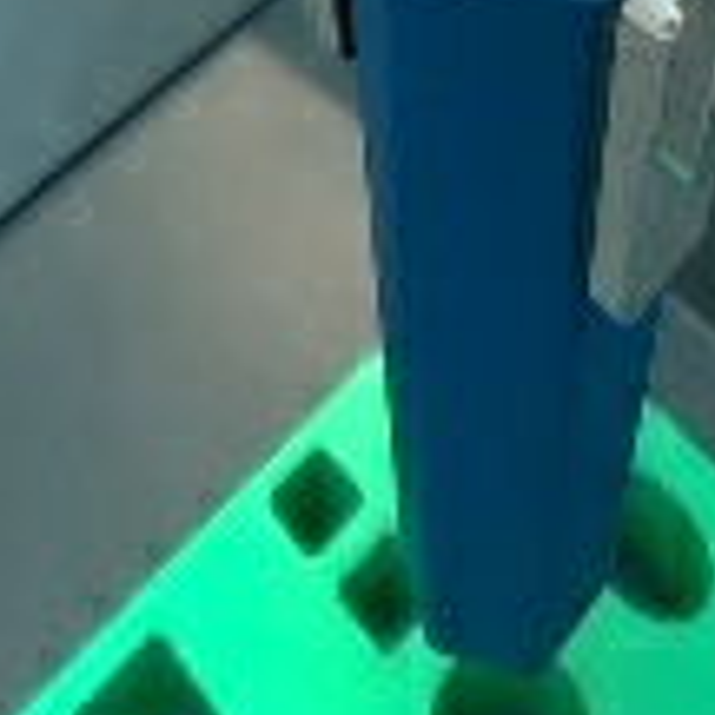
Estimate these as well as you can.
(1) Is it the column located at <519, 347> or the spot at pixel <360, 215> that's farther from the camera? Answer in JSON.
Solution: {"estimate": "spot at pixel <360, 215>"}
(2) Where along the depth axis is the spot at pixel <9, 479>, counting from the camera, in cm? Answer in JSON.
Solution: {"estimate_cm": 44.1}
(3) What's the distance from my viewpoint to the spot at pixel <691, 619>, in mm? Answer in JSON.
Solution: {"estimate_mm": 353}
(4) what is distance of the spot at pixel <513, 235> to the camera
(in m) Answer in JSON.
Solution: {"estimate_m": 0.137}
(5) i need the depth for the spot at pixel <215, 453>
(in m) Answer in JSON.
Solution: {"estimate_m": 0.440}
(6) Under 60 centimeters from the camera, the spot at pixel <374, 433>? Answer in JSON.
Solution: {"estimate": true}
